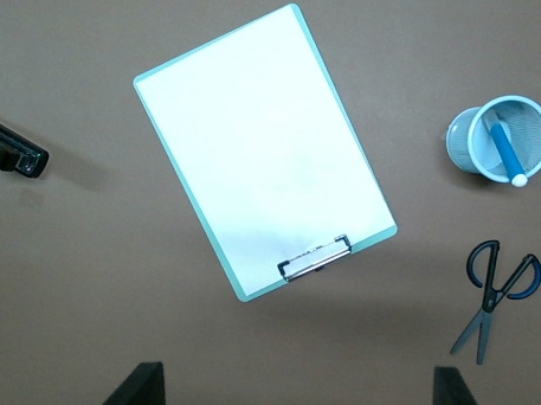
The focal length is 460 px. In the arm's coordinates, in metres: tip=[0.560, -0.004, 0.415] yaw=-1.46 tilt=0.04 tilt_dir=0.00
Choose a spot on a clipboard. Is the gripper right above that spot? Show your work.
Clipboard: at (248, 114)
Where the gripper would land: (320, 232)
Gap right in the picture ~ -0.086 m
Gap up in the picture ~ 0.147 m
Picture right, in the arm's axes = (cos(yaw), sin(yaw)) = (cos(-1.46), sin(-1.46)) = (0.111, -0.994)
Picture up, in the arm's axes = (-sin(yaw), cos(yaw)) = (0.994, 0.111)
Move = gap right * picture right + gap up * picture up = -0.086 * (0.111, -0.994) + 0.147 * (0.994, 0.111) = (0.137, 0.102) m
Goal = tip + move = (0.560, -0.004) + (0.137, 0.102) = (0.697, 0.098) m
Length of the move = sqrt(0.137**2 + 0.102**2) = 0.171 m
Lined up (within 0.02 m)? 0.171 >= 0.02, so no
